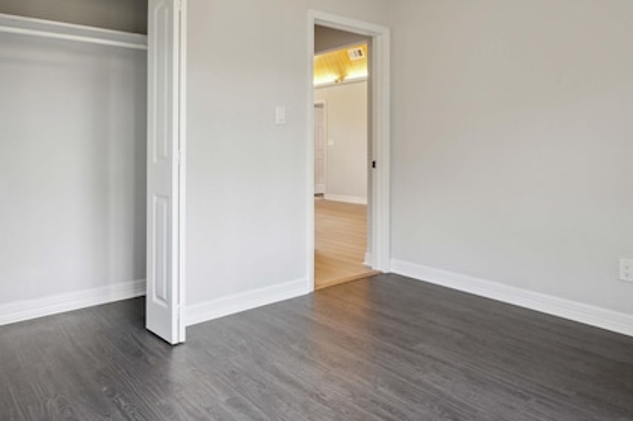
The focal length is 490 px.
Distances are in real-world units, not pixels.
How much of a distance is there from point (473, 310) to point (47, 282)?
2.87m

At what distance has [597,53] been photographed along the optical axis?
3.13 m

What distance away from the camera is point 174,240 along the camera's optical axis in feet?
8.51

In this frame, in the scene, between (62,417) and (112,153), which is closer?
(62,417)

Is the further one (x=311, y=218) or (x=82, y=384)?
(x=311, y=218)

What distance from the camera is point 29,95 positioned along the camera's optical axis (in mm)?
2878

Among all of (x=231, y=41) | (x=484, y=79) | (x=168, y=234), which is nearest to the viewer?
(x=168, y=234)

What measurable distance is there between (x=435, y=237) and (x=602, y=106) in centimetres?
152

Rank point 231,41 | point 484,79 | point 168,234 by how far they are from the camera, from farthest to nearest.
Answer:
point 484,79 > point 231,41 > point 168,234

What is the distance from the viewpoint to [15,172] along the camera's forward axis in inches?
114

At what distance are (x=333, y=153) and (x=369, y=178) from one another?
569 centimetres

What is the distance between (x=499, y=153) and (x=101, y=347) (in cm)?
295

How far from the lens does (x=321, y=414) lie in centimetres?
210

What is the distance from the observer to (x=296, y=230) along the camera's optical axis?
3674mm

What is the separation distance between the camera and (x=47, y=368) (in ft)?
7.69

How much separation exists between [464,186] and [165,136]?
2.36 meters

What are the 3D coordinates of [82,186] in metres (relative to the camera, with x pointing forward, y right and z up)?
(3.20, -1.61, 0.17)

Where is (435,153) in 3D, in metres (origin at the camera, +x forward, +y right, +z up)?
(4.05, 0.95, 0.48)

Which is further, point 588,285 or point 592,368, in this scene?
point 588,285

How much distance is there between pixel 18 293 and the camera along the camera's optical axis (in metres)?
2.96

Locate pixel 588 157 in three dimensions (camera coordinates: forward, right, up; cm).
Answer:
(323, 169, 34)

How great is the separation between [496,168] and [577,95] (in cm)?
71

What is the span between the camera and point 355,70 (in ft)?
30.8
